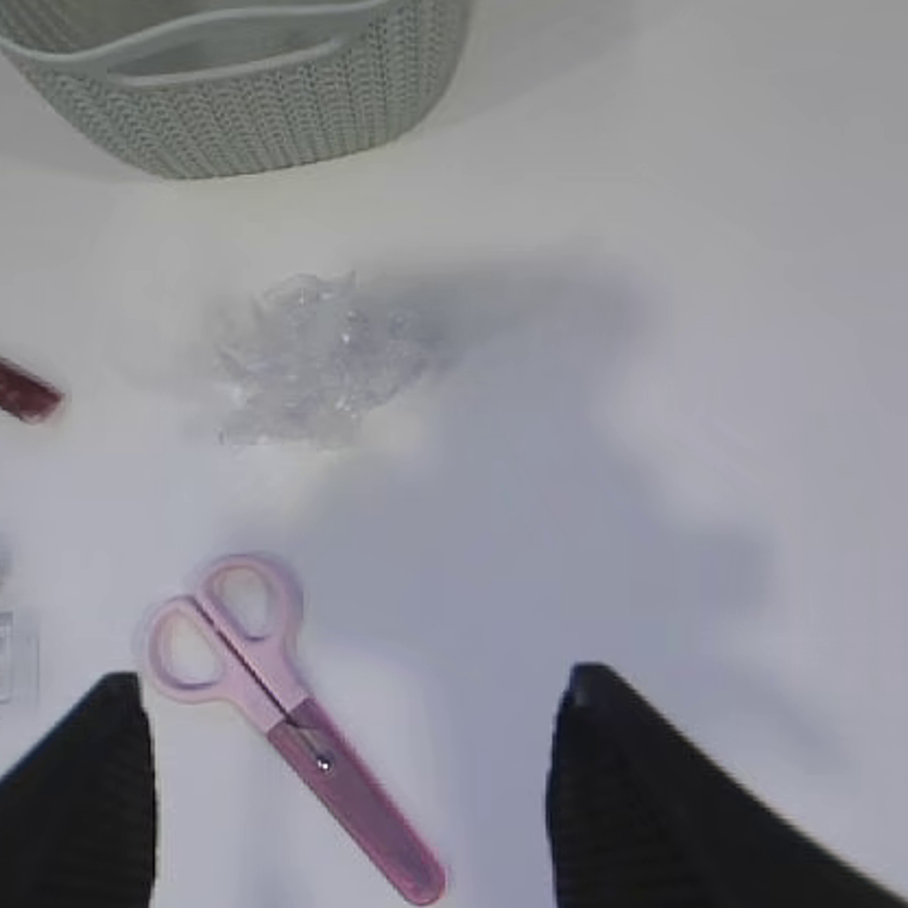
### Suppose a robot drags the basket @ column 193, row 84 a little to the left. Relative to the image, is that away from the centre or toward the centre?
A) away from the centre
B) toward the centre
A)

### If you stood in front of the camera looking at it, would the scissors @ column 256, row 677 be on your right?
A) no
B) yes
B)

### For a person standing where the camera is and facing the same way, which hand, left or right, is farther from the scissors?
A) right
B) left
A)

